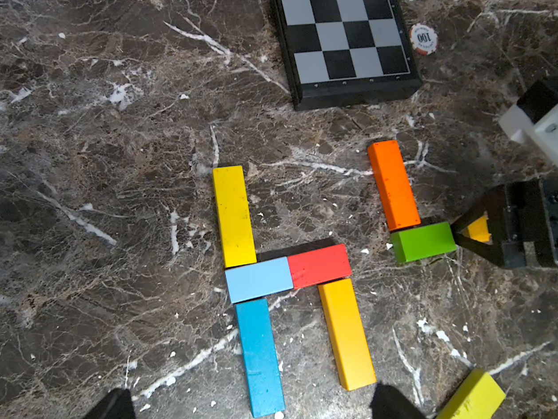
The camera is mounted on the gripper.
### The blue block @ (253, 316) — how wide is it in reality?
about 2.9cm

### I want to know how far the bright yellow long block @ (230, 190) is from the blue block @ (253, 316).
about 11.2cm

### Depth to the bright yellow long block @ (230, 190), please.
about 28.8cm

